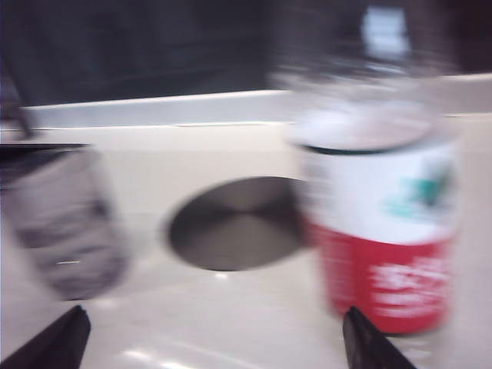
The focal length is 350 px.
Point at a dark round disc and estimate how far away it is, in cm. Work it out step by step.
Location: (241, 226)
Edge pixels: (170, 231), (298, 218)
Apparent size = √((298 - 170)² + (231 - 218)²) = 129 px
Actual size ≈ 12.7 cm
Distance from the camera = focal length × actual size / apparent size = 350 × 12.7 / 129 = 34.5 cm
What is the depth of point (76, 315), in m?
0.09
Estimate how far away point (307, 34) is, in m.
0.55
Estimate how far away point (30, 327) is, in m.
0.26
